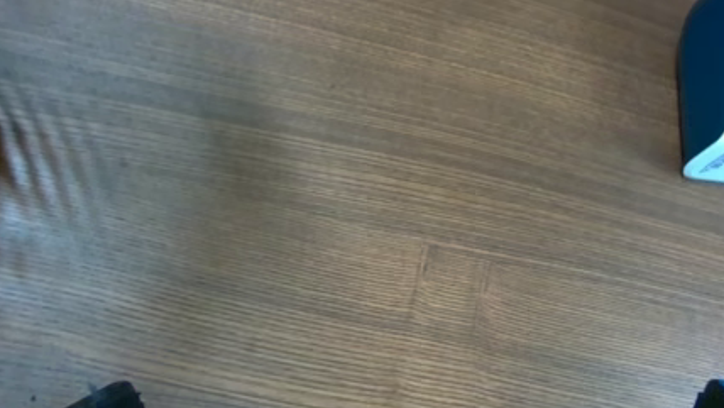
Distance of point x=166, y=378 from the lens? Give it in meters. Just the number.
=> 0.270
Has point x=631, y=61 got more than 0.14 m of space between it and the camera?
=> yes
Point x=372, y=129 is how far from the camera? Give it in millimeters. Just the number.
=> 310
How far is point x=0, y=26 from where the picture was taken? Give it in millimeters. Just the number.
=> 301
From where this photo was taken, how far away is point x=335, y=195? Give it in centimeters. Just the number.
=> 29.9
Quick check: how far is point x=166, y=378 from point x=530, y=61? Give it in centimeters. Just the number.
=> 26.8
